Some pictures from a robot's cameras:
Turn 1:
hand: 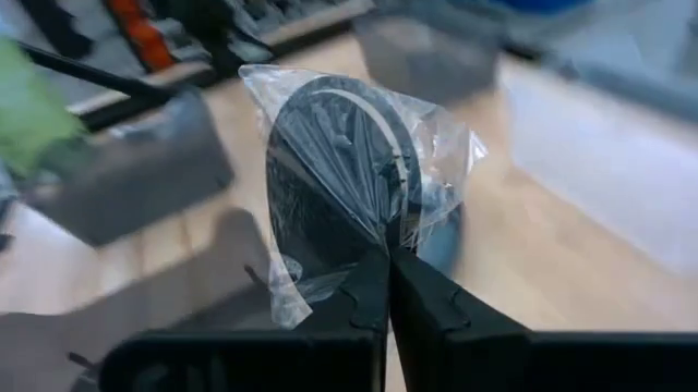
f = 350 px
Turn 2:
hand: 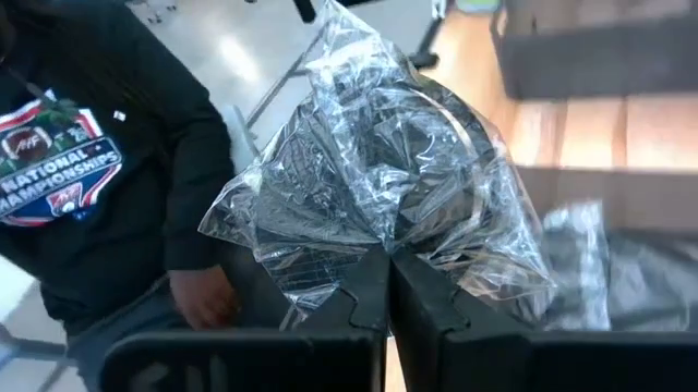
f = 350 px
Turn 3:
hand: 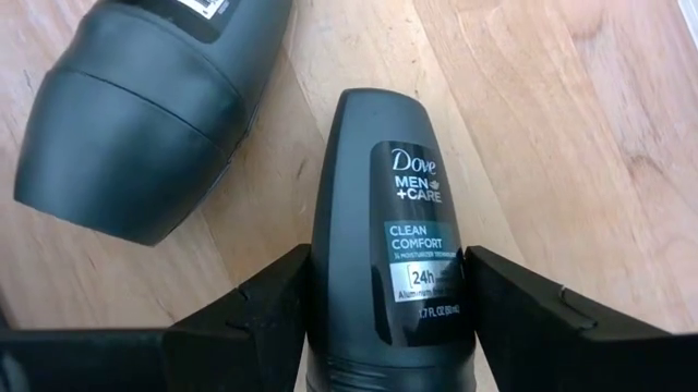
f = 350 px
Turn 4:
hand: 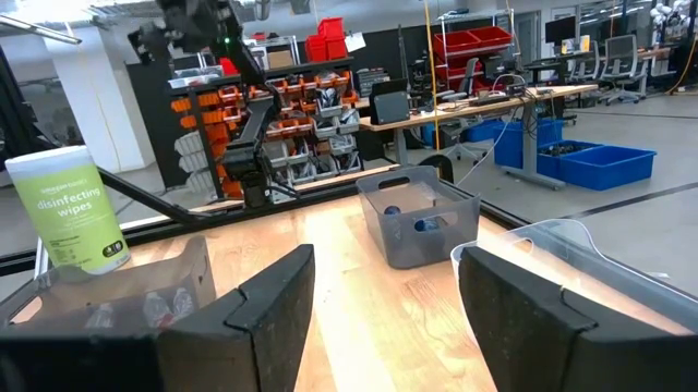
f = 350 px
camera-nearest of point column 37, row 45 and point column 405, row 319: point column 405, row 319
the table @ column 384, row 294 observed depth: 42.5 cm
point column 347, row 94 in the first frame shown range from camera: 11.5 cm
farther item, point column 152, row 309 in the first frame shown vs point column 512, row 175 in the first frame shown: point column 512, row 175 in the first frame shown
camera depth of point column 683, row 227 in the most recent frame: 192.2 cm
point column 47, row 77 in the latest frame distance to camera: 361.7 cm
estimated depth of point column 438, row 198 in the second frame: 11.1 cm
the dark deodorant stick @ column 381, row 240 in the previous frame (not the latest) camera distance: 8.7 cm
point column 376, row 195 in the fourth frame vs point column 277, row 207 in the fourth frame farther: point column 277, row 207 in the fourth frame
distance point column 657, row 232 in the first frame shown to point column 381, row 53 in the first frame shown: 36.0 cm
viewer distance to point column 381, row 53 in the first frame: 47.3 cm
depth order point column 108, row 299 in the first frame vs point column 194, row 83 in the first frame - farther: point column 194, row 83 in the first frame
